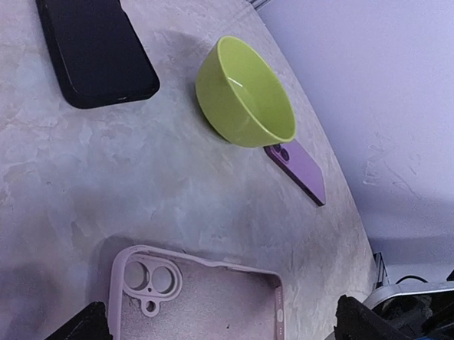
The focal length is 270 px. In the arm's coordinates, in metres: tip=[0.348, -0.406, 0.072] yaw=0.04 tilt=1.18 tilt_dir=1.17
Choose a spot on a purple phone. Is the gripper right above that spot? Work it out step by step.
Purple phone: pixel (290, 156)
Going straight down, the gripper lands at: (141, 318)
Offset right in the picture ~ 0.178 m
Offset up in the picture ~ 0.194 m
Picture right, in the arm's axes = (cos(yaw), sin(yaw)) = (cos(0.04), sin(0.04)) = (0.999, 0.040)
Picture up, in the arm's axes = (-sin(yaw), cos(yaw)) = (-0.040, 0.999)
Move = offset right * picture right + offset up * picture up = 0.178 * (0.999, 0.040) + 0.194 * (-0.040, 0.999) = (0.170, 0.201) m
Goal = tip + move = (0.348, -0.406) + (0.170, 0.201) = (0.518, -0.205) m
Distance to move = sqrt(0.170**2 + 0.201**2) = 0.263 m
Lined up (within 0.02 m)? 0.263 >= 0.02, so no
